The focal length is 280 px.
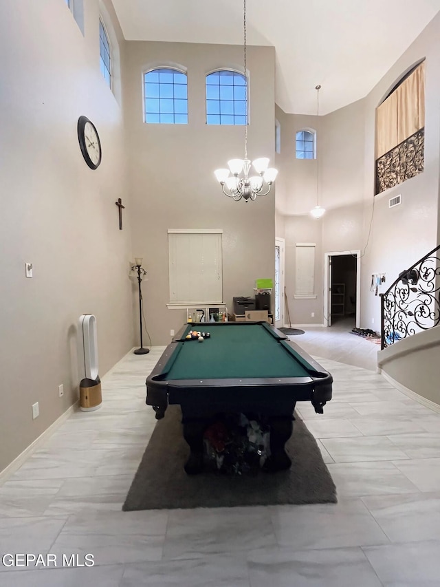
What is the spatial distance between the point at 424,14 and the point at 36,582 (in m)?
7.97

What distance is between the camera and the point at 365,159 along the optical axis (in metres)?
6.79

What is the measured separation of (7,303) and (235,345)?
1.85 metres

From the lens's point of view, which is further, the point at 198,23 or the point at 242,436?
the point at 198,23

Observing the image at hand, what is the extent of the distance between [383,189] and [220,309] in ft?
15.1

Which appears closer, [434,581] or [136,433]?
[434,581]

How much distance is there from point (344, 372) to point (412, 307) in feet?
8.18

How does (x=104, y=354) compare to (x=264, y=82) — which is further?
(x=264, y=82)

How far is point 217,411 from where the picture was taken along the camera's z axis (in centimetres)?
177

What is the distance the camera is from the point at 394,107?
5680 millimetres

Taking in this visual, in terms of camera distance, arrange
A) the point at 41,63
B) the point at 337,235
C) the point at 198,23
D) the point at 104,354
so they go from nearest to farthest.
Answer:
the point at 41,63
the point at 104,354
the point at 198,23
the point at 337,235

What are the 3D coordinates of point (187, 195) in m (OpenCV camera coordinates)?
(-0.64, -1.91, 5.41)

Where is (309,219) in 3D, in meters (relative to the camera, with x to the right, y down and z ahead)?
(2.45, -2.03, 7.63)

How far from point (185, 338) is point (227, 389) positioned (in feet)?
4.40

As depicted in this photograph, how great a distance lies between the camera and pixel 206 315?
5484mm

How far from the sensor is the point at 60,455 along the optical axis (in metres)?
2.24

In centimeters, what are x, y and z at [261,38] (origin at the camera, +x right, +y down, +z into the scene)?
(77, -475, 515)

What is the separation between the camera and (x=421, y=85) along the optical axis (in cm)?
495

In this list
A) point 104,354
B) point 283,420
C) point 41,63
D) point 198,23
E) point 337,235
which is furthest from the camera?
point 337,235

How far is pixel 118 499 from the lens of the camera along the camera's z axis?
5.83 ft

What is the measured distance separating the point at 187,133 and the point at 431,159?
4322 mm

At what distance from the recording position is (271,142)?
17.7 ft

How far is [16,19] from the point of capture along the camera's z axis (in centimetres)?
218
